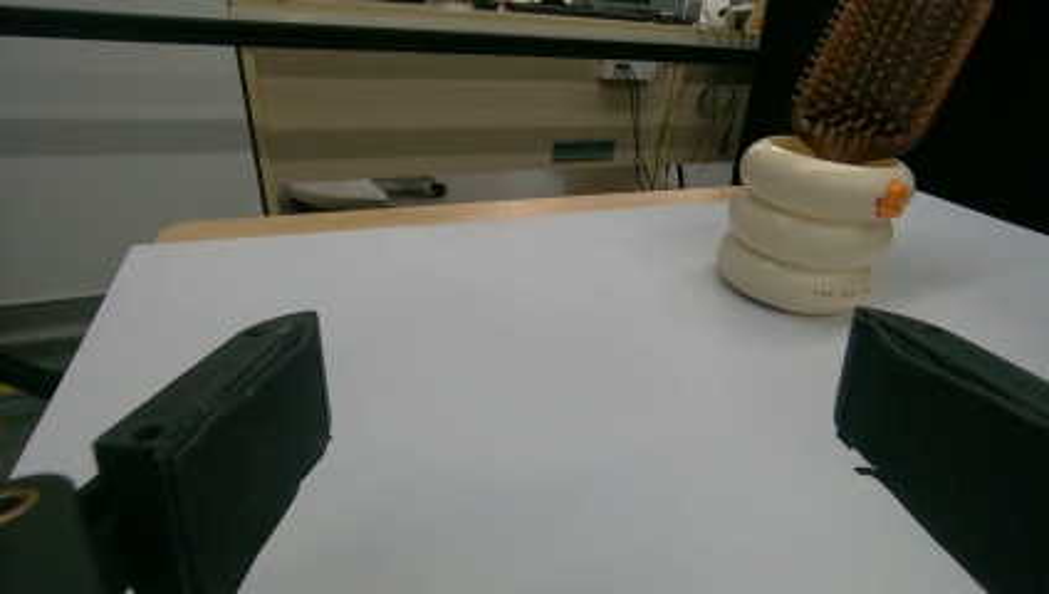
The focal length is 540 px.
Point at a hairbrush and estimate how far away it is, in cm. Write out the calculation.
Position in the image: (894, 45)
Edge pixels: (822, 35), (944, 99)
Apparent size = √((944 - 822)² + (99 - 35)²) = 138 px
Physical size ≈ 8.6 cm
Distance from the camera = focal length · physical size / apparent size = 540 · 8.6 / 138 = 33.7 cm
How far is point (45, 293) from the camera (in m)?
1.221
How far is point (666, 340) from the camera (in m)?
0.315
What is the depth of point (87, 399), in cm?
23.7
